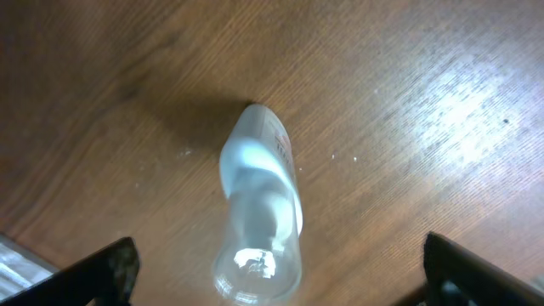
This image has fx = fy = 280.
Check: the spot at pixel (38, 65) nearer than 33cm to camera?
yes

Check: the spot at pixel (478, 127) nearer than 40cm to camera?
yes

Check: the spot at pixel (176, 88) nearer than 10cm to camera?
no

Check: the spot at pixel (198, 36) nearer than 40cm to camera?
yes

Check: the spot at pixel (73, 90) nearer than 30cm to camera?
yes

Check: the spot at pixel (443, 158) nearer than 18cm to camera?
no

